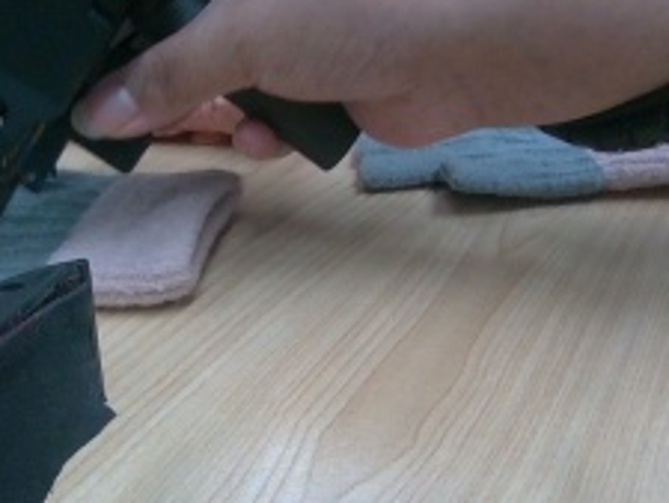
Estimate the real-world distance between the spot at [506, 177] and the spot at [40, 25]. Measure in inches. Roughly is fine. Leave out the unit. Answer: 7
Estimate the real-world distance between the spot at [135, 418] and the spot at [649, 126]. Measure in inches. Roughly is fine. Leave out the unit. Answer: 7
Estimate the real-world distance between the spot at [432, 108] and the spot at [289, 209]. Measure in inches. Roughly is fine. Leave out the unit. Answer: 4
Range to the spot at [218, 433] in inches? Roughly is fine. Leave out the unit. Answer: 7
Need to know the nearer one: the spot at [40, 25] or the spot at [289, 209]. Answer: spot at [40, 25]
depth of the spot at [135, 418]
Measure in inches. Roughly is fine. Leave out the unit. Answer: 7
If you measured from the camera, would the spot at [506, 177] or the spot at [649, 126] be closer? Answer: spot at [649, 126]
